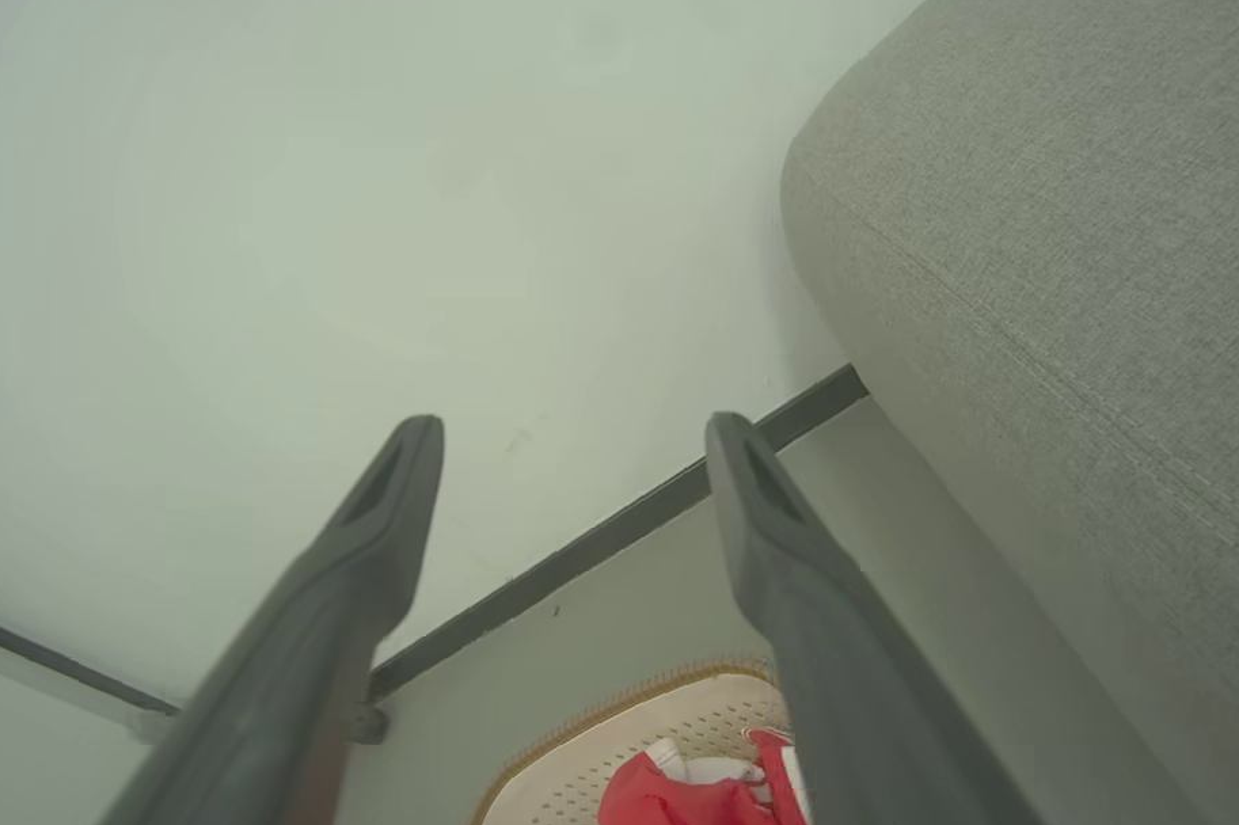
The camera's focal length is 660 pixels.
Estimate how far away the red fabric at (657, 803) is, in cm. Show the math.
Actual size ≈ 10.2 cm
Opposite edges: (600, 803), (756, 803)
Size in the image = 756 - 600 = 156 px
Distance from the camera = focal length * actual size / size in the image = 660 * 10.2 / 156 = 43.2 cm
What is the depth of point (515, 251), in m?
0.567
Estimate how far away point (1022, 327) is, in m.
0.241
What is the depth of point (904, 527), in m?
0.581
